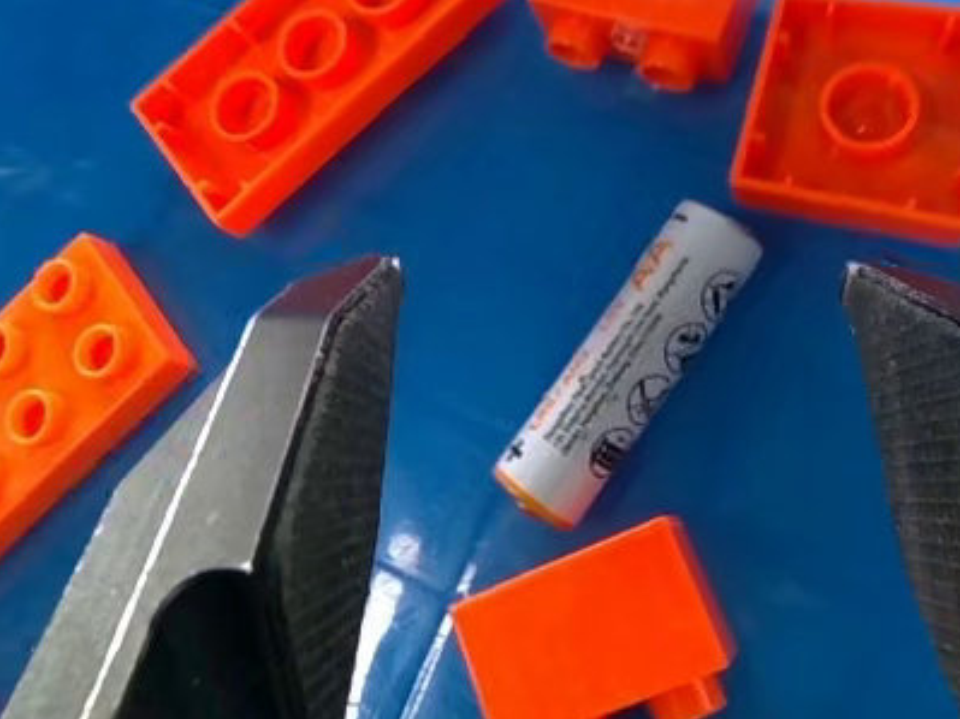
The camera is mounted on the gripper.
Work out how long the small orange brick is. approximately 3.2 centimetres
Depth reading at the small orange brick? approximately 12.0 centimetres
